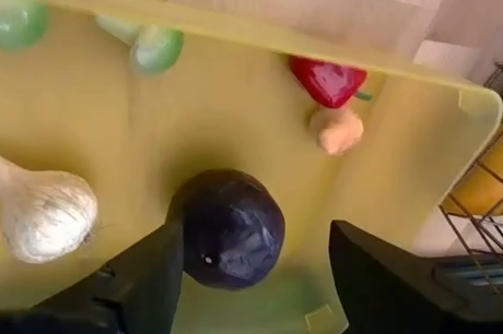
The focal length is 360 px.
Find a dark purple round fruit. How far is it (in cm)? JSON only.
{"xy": [231, 230], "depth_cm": 19.1}
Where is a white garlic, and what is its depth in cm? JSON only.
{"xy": [44, 216], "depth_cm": 17.3}
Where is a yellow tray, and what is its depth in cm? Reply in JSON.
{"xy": [428, 144], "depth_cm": 18.4}
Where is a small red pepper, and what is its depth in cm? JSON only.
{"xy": [329, 79], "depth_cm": 17.7}
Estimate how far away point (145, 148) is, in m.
0.20
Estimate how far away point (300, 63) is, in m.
0.18
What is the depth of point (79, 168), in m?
0.20
